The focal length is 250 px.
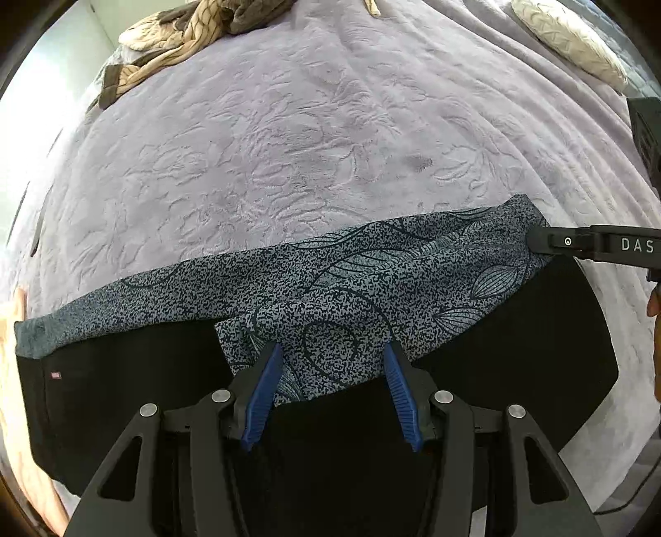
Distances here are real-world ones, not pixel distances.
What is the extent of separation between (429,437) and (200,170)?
21.3cm

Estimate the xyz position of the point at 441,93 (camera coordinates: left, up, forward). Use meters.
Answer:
(-0.111, 0.183, 0.182)

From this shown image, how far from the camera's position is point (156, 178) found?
0.558 feet

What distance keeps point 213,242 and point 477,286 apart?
0.532ft

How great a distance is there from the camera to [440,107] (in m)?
0.177

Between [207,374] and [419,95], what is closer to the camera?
[207,374]

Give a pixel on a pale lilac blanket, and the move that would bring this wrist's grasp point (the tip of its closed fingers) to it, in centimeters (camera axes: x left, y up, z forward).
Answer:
[288, 144], offset (2.9, 13.5, 3.8)

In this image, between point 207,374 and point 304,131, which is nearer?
point 207,374

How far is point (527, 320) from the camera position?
0.394 feet

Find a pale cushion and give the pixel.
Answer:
(569, 37)

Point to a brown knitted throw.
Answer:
[186, 37]

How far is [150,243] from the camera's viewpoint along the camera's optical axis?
15.4cm

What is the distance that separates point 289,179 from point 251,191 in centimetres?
2.7

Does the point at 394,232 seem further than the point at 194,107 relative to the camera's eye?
No

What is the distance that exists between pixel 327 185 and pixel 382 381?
0.122 m

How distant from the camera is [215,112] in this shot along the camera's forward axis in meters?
0.184

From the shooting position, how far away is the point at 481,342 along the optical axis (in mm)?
119

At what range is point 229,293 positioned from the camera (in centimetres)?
13.0

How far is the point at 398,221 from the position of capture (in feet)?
0.459

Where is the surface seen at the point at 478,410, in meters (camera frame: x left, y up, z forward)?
(-0.052, -0.045, 0.068)
